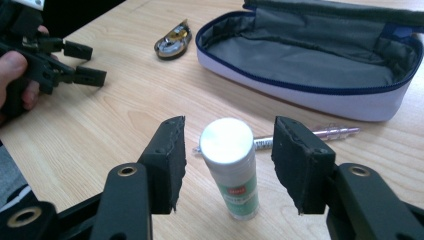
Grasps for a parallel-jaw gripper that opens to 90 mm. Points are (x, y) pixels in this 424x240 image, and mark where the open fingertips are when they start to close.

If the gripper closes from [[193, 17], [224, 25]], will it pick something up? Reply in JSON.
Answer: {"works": false, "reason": "misses"}

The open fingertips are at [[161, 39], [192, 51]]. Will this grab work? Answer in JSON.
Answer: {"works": true}

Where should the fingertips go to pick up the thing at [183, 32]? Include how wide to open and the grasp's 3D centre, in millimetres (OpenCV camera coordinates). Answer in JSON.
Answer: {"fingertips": [[148, 48], [196, 51]], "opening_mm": 90, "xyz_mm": [-63, -110, 342]}

